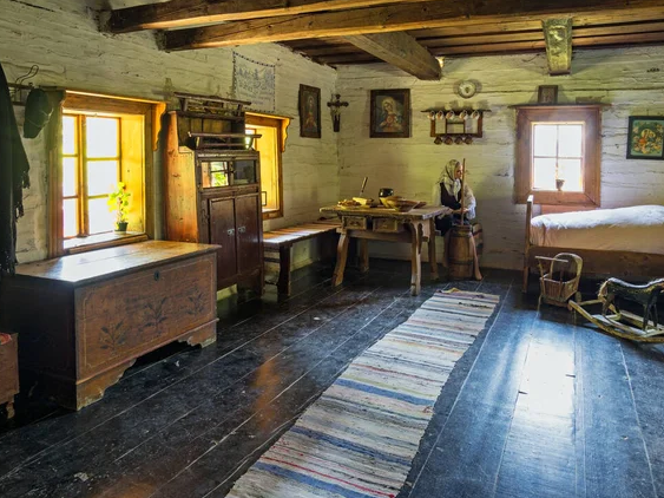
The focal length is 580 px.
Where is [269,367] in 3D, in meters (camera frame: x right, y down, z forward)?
(-0.45, 0.85, 4.20)

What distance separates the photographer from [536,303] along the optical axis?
20.0 feet

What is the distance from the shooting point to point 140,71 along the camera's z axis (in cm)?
495

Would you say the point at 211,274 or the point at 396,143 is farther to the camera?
the point at 396,143

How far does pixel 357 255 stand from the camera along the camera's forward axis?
7.90 m

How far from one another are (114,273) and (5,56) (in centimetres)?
162

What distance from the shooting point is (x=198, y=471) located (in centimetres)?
284

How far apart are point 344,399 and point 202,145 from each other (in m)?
2.79

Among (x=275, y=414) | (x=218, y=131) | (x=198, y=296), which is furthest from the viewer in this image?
(x=218, y=131)

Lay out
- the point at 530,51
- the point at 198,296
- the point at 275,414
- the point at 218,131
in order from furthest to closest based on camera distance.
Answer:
1. the point at 530,51
2. the point at 218,131
3. the point at 198,296
4. the point at 275,414

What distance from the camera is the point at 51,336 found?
3.60 m

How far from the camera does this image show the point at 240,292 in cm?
640

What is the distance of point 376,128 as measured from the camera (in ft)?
27.9

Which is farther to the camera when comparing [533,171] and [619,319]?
[533,171]

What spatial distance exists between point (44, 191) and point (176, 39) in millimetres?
1843

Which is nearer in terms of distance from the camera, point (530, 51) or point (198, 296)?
point (198, 296)

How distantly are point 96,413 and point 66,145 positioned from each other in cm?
223

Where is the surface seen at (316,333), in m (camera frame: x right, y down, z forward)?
(-0.13, 0.72, 4.98)

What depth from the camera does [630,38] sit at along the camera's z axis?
22.0ft

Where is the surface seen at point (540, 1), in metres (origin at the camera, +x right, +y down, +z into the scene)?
(1.52, -1.80, 4.23)

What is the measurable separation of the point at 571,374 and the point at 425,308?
188 cm

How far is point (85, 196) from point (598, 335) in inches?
177

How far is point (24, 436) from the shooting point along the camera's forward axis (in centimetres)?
320
